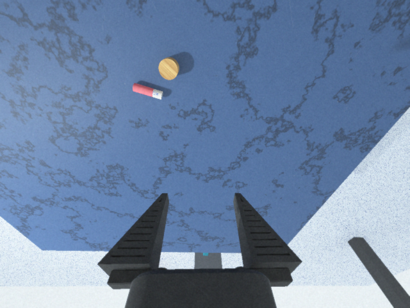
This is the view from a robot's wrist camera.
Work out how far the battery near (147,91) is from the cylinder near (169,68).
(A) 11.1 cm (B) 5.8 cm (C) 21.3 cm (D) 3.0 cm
B
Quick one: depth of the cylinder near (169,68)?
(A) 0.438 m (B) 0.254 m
B
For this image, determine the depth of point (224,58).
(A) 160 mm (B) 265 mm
B
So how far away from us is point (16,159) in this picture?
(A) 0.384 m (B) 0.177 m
A
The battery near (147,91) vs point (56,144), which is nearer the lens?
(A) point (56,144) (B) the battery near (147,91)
B
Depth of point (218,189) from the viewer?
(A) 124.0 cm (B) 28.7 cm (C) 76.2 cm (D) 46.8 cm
D
